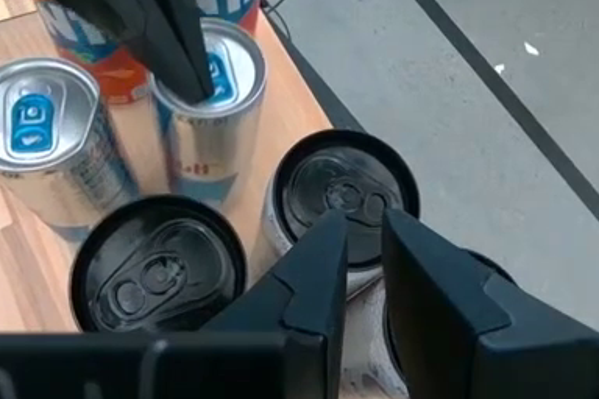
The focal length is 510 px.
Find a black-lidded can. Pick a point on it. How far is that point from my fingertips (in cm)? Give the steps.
Where the fingertips would meet: pixel (369, 229), depth ≈ 10.9 cm
Black-lidded can: pixel (159, 278), depth ≈ 16.0 cm
Forward = object depth - fingertip depth = 16.0 - 10.9 = 5.1 cm
Right of the fingertips ≈ -6.1 cm
Down from the fingertips ≈ 2.4 cm
Distance = sqrt(forward^2 + right^2 + down^2) = sqrt(5.1^2 + (-6.1)^2 + 2.4^2) = 8.3 cm
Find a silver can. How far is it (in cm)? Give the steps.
Position in the image: (35, 117)
Edge pixels: (9, 187), (98, 98)
Size in the image = sqrt((98 - 9)^2 + (187 - 98)^2) = 126 px
Physical size ≈ 4.8 cm
Distance from the camera = focal length * physical size / size in the image = 510 * 4.8 / 126 = 19.4 cm
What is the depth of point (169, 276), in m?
0.16
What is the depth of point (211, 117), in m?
0.21
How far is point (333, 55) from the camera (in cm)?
165.2
